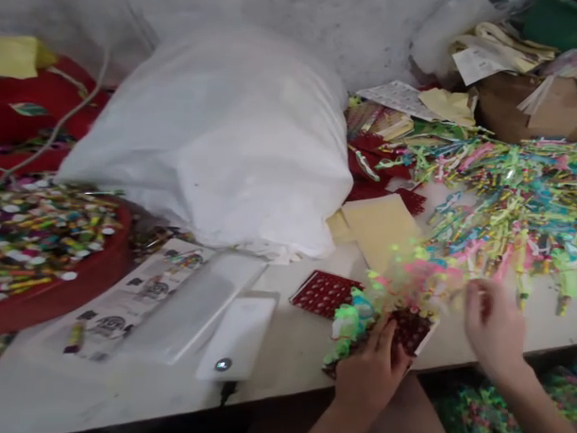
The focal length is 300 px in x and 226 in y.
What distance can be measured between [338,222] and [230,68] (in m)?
0.45

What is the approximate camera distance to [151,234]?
73.4 centimetres

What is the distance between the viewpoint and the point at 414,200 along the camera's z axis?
71.9 centimetres

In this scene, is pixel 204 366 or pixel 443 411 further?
pixel 443 411

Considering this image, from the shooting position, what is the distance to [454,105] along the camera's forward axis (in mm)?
897

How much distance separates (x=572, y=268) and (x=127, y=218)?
0.84 metres

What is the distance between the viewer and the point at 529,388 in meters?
0.23

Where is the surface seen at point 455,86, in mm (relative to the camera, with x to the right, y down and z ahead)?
(579, -627, 944)

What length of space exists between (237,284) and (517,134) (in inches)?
35.10

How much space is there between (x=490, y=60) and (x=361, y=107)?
496mm

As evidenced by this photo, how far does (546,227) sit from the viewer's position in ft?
1.71

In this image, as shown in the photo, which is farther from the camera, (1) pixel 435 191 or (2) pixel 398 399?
(1) pixel 435 191

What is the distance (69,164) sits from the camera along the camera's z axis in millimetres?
683

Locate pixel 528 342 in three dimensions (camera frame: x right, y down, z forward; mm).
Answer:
(367, 270, 373)

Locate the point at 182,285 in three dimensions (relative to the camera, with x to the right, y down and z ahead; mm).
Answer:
(-169, 160, 620)

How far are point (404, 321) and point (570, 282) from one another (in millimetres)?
351

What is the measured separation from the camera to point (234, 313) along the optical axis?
1.725ft

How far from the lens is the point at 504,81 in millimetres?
680

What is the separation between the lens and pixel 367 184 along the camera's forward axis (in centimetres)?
77.9

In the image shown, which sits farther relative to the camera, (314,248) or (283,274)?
(283,274)

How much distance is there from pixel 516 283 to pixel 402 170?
501 millimetres
